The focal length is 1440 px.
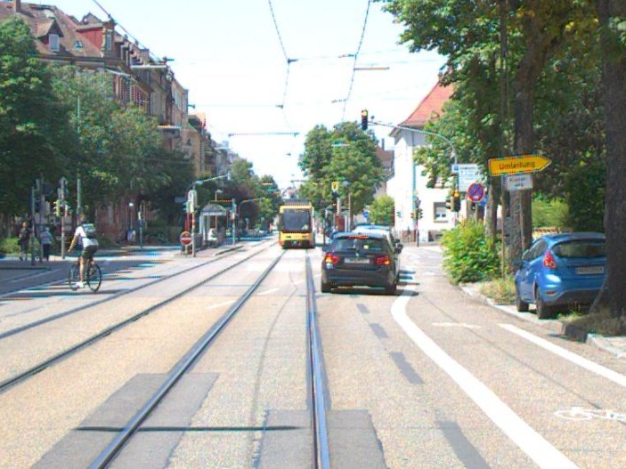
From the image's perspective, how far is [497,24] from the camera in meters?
40.0

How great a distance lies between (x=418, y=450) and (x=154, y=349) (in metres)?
8.99

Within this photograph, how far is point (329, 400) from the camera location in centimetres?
1259

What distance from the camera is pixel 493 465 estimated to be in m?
8.99

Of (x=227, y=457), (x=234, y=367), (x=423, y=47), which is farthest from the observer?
(x=423, y=47)

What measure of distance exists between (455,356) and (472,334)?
399 cm

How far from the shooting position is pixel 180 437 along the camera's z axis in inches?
412

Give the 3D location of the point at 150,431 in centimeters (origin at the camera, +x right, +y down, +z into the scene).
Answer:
(-122, 142, 1092)

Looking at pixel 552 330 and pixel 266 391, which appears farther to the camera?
pixel 552 330

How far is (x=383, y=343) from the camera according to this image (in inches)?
754

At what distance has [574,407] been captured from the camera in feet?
41.4

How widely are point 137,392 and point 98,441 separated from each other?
3.25m

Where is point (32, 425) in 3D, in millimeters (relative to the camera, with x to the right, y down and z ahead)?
(-2161, 1407, 11133)

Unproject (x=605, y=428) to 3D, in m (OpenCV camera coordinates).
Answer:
(2.29, 1.44, 11.20)

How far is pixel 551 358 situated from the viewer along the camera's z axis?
1761 cm

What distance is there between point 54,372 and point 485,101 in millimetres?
28752

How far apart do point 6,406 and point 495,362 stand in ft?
21.1

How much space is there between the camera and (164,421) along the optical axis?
1135 cm

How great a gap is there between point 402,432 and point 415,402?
1.70m

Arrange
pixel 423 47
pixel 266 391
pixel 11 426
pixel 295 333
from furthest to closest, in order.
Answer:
1. pixel 423 47
2. pixel 295 333
3. pixel 266 391
4. pixel 11 426

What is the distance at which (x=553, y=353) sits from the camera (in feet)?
59.8

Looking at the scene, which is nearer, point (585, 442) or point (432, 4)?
point (585, 442)

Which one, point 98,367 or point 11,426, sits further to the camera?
point 98,367
